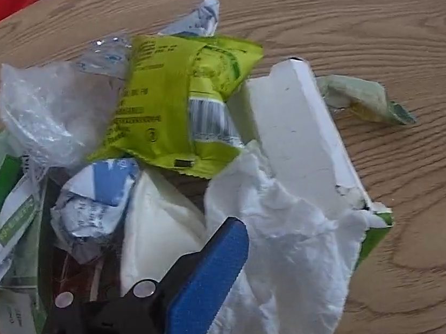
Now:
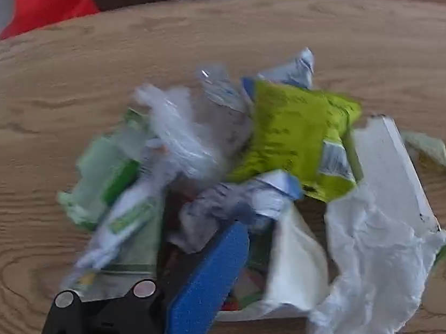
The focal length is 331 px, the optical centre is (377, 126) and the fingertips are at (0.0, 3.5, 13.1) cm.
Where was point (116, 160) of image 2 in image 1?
[1, 158]
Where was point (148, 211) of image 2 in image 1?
[31, 213]
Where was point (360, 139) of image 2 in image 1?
[258, 89]
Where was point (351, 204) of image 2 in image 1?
[237, 180]
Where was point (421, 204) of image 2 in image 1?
[340, 171]
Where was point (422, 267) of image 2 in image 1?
[338, 261]
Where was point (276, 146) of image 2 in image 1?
[134, 112]
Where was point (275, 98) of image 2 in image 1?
[142, 52]
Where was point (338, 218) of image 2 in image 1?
[218, 200]
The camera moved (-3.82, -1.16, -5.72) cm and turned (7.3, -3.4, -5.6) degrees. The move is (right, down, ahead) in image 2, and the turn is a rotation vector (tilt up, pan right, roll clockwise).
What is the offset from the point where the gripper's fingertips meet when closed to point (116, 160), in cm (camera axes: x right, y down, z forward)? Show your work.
Match in image 1: (1, 158)
Lens distortion: too large to triangulate
Depth by eye ≈ 15.3 cm
Right of the camera ≈ -15.7 cm
Down from the camera ≈ 2.0 cm
From the fingertips = (right, down, depth) - fingertips = (-15.7, 2.0, 15.3) - (0.0, 3.5, 13.1) = (-15.7, -1.5, 2.2) cm
If I closed now, would that point be between the fingertips? no
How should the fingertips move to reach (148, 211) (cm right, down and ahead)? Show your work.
Match in image 1: (31, 213)
Lens distortion: too large to triangulate
Depth by eye ≈ 14.8 cm
Right of the camera ≈ -12.8 cm
Down from the camera ≈ 4.8 cm
From the fingertips = (right, down, depth) - fingertips = (-12.8, 4.8, 14.8) - (0.0, 3.5, 13.1) = (-12.8, 1.3, 1.7) cm
If I closed now, would that point be between the fingertips? no
